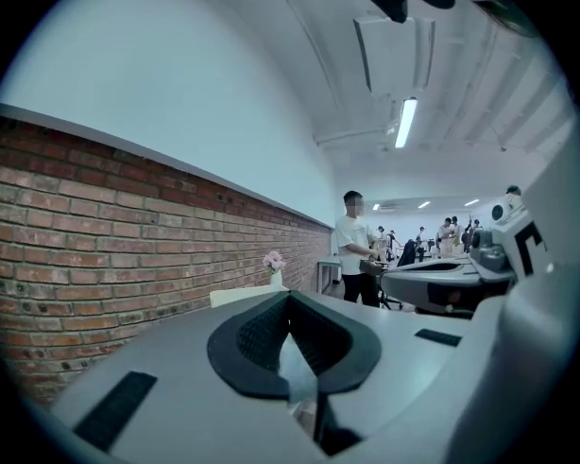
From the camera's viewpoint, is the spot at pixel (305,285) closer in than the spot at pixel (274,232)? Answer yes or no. No.
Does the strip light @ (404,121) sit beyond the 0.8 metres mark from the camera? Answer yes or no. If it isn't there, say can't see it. Yes.
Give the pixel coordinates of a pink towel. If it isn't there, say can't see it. can't see it
